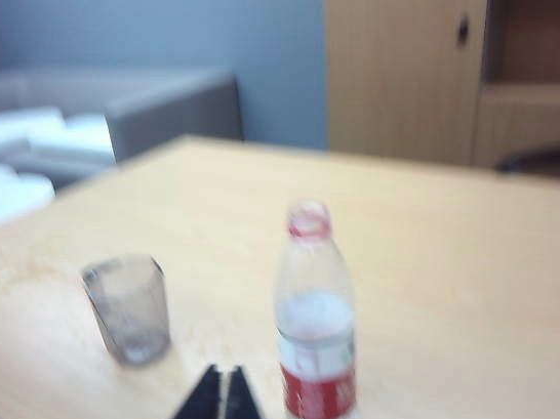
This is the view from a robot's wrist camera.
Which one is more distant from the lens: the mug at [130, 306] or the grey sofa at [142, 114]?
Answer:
grey sofa
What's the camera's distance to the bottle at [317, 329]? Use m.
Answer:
0.35
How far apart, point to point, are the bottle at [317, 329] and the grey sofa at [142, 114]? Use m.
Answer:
1.71
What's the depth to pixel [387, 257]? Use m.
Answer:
0.68
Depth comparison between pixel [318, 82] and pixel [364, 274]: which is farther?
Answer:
pixel [318, 82]
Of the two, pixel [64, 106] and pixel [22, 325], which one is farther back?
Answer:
pixel [64, 106]
